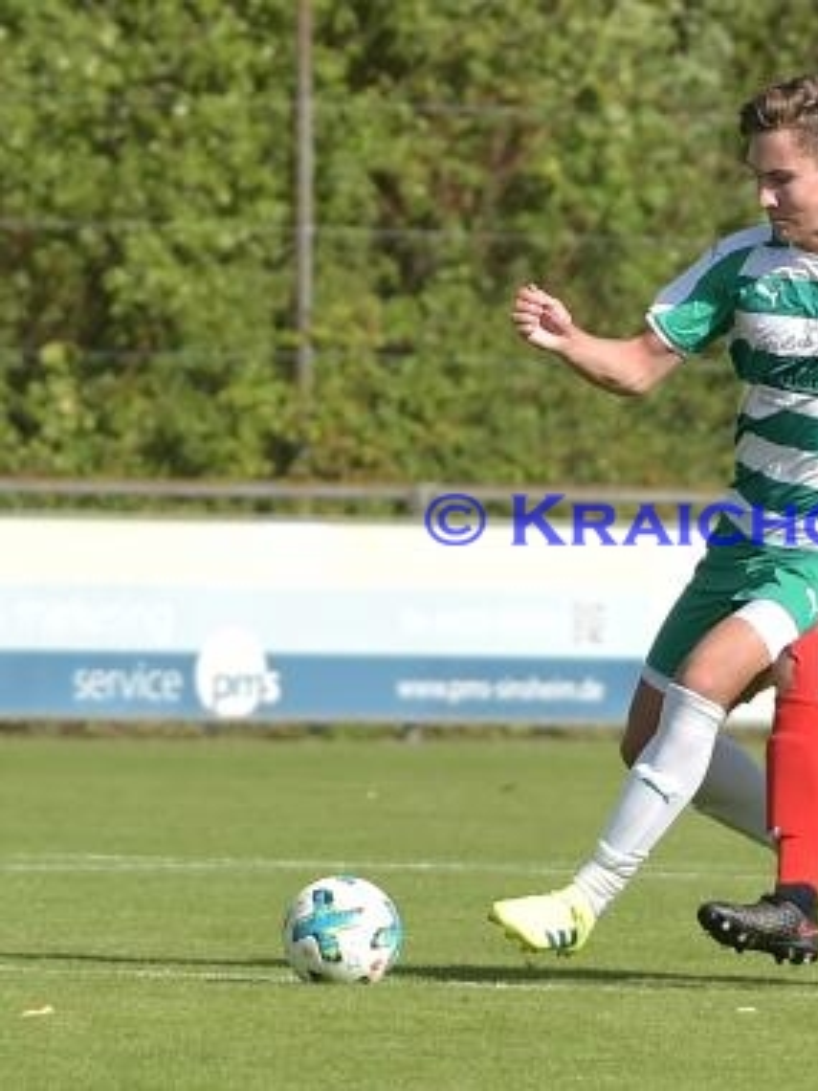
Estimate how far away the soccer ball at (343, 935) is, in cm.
1709.4
